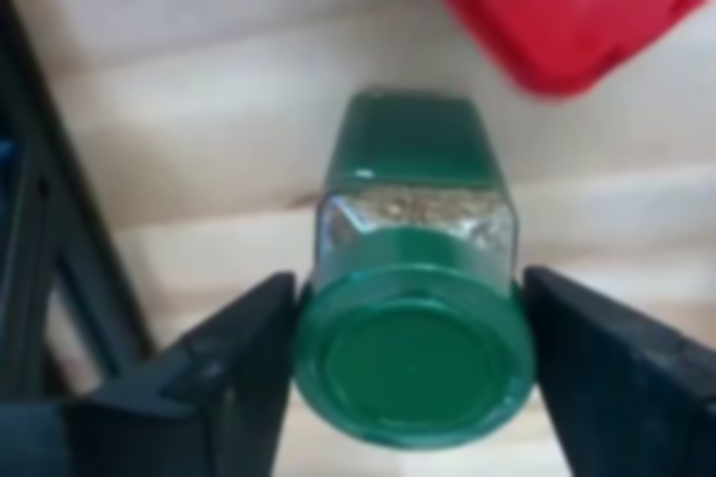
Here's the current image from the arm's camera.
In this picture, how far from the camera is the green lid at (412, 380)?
9.0 centimetres
